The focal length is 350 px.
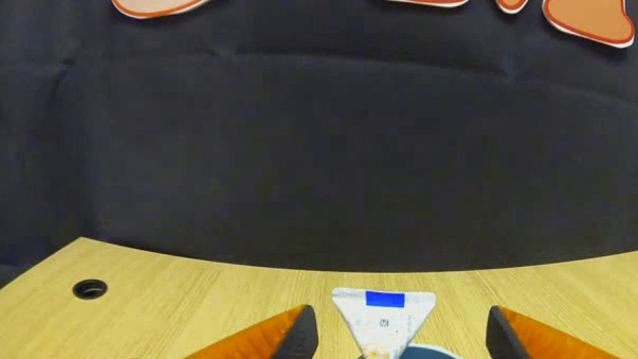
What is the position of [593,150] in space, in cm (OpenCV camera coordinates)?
(37.1, -4.3, 35.0)

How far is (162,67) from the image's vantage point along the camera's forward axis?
1.339 feet

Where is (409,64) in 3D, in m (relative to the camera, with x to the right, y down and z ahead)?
(0.101, -0.153, 0.362)

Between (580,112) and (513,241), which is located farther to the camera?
(513,241)

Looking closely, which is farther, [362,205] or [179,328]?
[362,205]

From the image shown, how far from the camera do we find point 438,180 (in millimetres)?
408

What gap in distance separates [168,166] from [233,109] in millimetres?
139

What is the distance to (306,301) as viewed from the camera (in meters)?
0.417

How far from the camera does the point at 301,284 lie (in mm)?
456

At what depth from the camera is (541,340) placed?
0.308ft

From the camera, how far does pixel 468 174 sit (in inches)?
15.75

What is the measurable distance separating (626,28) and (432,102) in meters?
0.325

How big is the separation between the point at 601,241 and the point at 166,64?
2.402 feet

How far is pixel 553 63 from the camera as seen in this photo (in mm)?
326

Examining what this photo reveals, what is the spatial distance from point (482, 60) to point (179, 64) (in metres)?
0.388

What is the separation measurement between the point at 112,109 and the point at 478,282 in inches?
24.29

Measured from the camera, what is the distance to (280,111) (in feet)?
1.328

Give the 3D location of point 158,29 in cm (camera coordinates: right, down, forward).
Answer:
(-23.8, -22.6, 39.2)

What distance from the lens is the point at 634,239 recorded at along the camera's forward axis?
39.5 cm

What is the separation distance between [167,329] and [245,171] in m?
0.252
